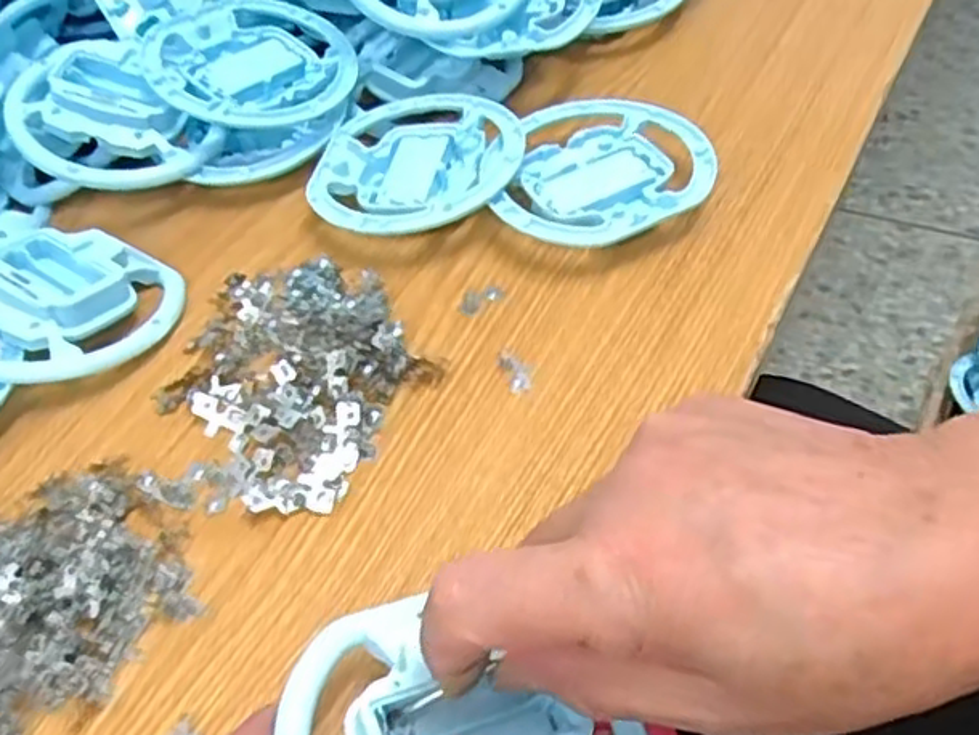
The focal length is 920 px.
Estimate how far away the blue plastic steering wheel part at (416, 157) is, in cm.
44.8
